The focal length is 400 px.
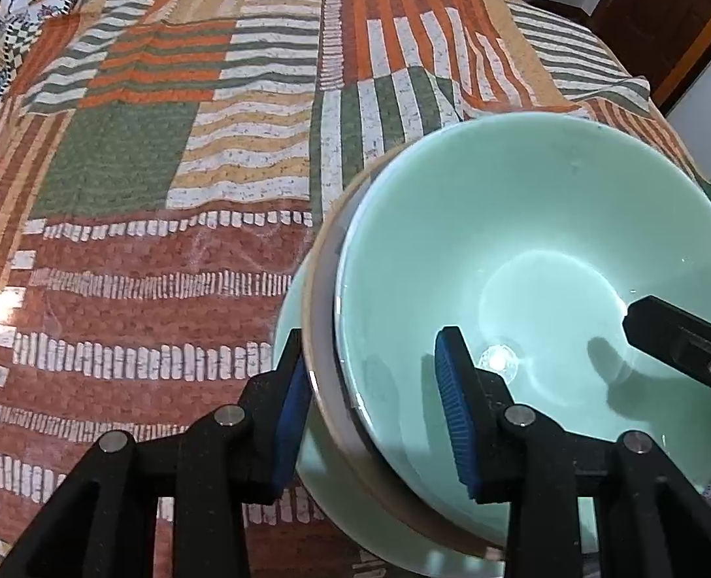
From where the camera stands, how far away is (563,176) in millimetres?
137

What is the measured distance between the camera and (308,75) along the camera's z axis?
26.4 cm

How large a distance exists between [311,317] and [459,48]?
0.885ft

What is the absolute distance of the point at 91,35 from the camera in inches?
10.60

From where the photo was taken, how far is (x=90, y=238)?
0.629ft

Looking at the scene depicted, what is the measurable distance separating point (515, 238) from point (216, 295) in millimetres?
137

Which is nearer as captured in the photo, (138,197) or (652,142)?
(138,197)

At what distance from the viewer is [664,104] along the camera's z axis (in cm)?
98.1

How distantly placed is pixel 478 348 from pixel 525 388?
0.081 ft

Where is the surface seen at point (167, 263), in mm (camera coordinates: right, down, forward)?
(-96, -11, 190)

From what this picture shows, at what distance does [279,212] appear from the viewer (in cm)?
20.3

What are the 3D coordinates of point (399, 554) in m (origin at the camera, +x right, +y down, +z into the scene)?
(0.014, 0.098, 0.123)

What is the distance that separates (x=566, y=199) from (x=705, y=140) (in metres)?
1.384

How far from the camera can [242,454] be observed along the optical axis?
74 millimetres

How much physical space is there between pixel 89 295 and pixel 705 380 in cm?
26.4

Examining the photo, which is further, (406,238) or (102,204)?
(102,204)

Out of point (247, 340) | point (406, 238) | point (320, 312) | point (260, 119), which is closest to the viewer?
point (320, 312)

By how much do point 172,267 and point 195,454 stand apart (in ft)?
0.465

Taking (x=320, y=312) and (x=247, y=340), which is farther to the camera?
(x=247, y=340)

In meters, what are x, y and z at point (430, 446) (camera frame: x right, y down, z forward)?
(0.021, 0.047, 0.110)

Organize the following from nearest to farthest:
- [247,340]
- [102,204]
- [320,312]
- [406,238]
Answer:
[320,312] < [406,238] < [247,340] < [102,204]

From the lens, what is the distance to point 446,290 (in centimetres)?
14.1

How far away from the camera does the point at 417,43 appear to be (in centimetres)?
26.3
